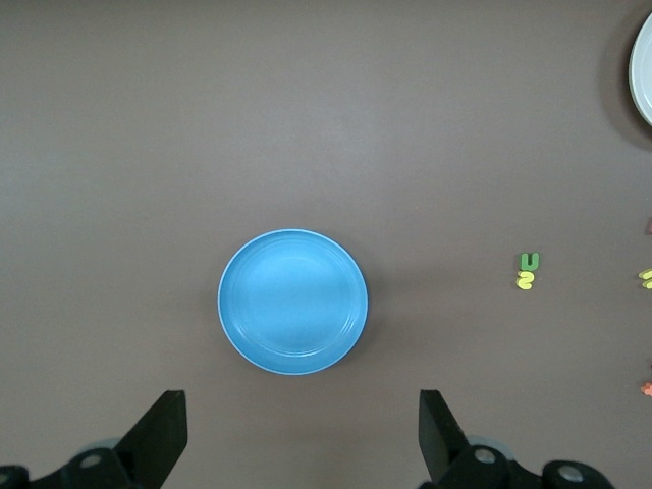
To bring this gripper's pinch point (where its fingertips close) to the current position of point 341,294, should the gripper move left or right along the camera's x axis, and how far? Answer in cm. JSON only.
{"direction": "right", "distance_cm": 2.7}

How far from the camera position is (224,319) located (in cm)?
52.8

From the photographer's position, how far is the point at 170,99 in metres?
0.515

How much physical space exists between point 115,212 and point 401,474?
1.806 ft

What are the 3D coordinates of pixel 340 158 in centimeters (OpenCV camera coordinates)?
(1.5, -11.9, 52.2)

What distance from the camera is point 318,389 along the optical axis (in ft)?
1.837

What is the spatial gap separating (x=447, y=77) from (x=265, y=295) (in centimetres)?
37.4

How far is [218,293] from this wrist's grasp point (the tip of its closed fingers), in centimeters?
37.6

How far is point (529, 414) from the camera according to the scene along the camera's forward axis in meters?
0.561

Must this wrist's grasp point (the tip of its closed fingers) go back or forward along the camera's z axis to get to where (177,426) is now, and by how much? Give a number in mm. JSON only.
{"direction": "back", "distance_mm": 22}

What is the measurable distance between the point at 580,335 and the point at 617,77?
0.345 m

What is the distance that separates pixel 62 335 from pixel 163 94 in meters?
0.366

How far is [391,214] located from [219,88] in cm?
28.0

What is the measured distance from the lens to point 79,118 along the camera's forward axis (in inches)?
20.43

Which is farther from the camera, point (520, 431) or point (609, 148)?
point (520, 431)

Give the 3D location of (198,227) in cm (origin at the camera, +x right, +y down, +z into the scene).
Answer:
(-17.8, -2.9, 53.5)

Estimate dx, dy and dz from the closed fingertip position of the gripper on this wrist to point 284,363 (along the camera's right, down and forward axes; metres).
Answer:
(-0.051, 0.095, 0.379)

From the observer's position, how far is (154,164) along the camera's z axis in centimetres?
52.5

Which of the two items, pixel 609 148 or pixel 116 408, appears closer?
pixel 609 148

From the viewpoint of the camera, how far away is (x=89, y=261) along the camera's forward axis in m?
0.542

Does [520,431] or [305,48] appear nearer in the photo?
[305,48]

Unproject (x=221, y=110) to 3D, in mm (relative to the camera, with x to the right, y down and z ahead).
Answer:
(-141, -181, 516)

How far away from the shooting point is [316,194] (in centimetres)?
52.7

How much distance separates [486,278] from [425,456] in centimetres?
43.7

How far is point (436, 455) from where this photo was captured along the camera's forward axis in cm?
12.5
